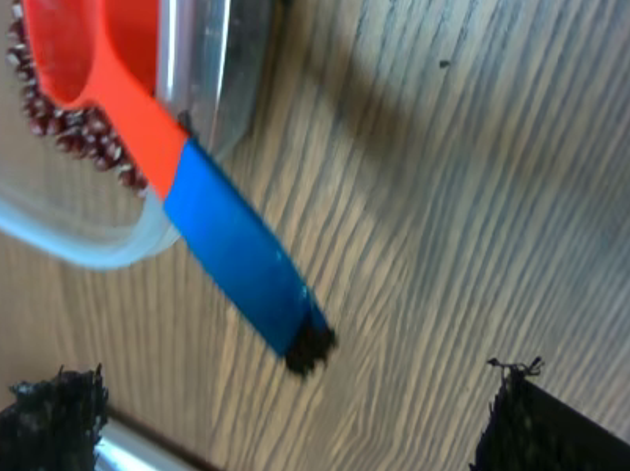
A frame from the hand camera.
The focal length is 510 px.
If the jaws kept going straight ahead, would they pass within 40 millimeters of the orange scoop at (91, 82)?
No

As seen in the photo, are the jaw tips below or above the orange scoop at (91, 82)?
Below

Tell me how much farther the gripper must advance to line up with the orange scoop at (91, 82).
6.3 centimeters

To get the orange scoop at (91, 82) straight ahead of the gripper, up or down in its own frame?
Up

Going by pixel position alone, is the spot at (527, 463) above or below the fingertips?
Below

